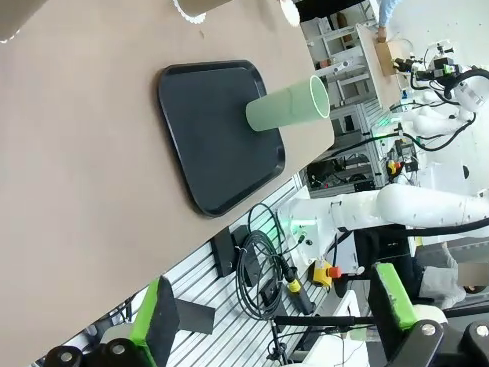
Prompt: Direction check: does moving the mint cup to the white coaster near column 197, row 20 mean going left or right in the image?
Response: Left

Prompt: Is the measured width of the mint cup above 10 centimetres?
Response: No

Prompt: If you start at the mint cup and move toward the white coaster near column 197, row 20 in the picture, do you go down or up?
Response: Up

